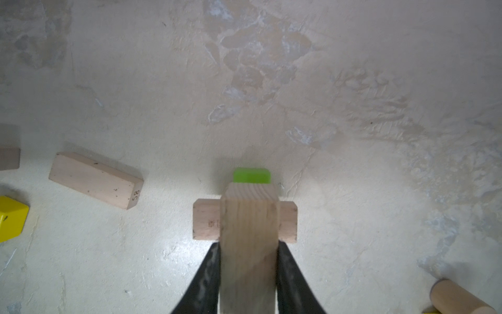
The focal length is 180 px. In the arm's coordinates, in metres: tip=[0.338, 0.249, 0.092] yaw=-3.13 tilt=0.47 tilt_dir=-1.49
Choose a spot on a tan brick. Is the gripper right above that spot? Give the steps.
Tan brick: at (248, 214)
Going straight down, the gripper lands at: (246, 255)
Offset right in the image: about 0.001 m
Offset up in the image: about 0.023 m
Image right, in the arm's axes = (cos(yaw), sin(yaw)) = (cos(-3.13), sin(-3.13)) = (-1.000, -0.012)
Image up, in the arm's axes = (-sin(yaw), cos(yaw)) = (0.012, -1.000)
Move = offset right * image right + offset up * image up = 0.001 * (-1.000, -0.012) + 0.023 * (0.012, -1.000) = (-0.001, -0.023) m
Goal = tip + move = (0.338, 0.249) + (-0.001, -0.023) = (0.337, 0.226) m
Length of the move = sqrt((-0.001)^2 + (-0.023)^2) = 0.023 m
Lined up (within 0.02 m)? 0.023 >= 0.02, so no
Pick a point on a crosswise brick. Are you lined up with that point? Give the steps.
Crosswise brick: at (206, 220)
Going straight down, the gripper lands at: (246, 255)
Offset right in the image: about -0.030 m
Offset up in the image: about 0.006 m
Image right, in the arm's axes = (cos(yaw), sin(yaw)) = (cos(-3.13), sin(-3.13)) = (-1.000, -0.012)
Image up, in the arm's axes = (-sin(yaw), cos(yaw)) = (0.012, -1.000)
Move = offset right * image right + offset up * image up = -0.030 * (-1.000, -0.012) + 0.006 * (0.012, -1.000) = (0.030, -0.006) m
Goal = tip + move = (0.338, 0.249) + (0.030, -0.006) = (0.368, 0.243) m
Length of the move = sqrt(0.030^2 + (-0.006)^2) = 0.031 m
Lined up (within 0.02 m)? 0.031 >= 0.02, so no
